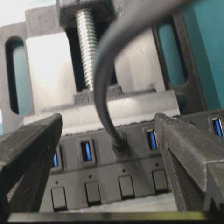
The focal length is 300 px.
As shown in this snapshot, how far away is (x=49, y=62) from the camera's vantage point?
9.15 inches

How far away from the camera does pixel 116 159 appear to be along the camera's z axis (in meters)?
0.19

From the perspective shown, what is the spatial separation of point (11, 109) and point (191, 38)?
16.3 cm

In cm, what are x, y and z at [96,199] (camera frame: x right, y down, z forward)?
(-0.9, 5.3, 18.3)

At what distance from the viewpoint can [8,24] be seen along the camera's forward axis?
265mm

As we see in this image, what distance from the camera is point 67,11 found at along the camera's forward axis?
0.23 metres

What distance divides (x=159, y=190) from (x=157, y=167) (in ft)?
0.04

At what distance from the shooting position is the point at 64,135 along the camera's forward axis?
0.638ft

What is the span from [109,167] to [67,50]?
10.0 cm

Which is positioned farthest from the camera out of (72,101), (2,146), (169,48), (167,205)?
(169,48)

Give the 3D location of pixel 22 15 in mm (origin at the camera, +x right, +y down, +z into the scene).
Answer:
(-81, -87, 275)

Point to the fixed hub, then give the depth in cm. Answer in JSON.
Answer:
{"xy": [117, 179], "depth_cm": 18.5}

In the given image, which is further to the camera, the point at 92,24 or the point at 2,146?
the point at 92,24

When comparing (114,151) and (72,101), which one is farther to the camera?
(72,101)

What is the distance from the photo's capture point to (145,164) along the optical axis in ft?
0.61

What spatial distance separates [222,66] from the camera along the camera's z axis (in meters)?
0.26

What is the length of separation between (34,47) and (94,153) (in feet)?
0.34

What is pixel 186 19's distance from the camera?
0.878 feet

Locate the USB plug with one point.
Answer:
(121,144)
